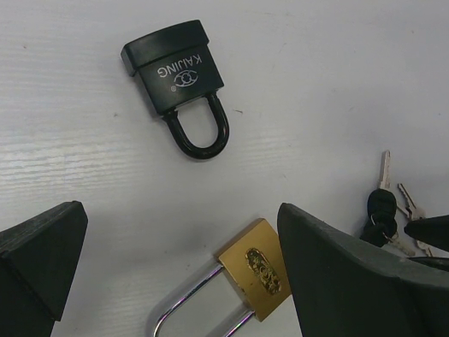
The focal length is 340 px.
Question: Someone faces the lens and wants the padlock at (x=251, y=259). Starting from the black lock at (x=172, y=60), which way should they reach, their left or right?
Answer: left

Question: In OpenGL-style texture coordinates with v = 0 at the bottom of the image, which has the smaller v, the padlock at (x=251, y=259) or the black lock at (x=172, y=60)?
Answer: the padlock

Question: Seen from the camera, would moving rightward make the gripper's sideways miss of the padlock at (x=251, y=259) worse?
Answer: no

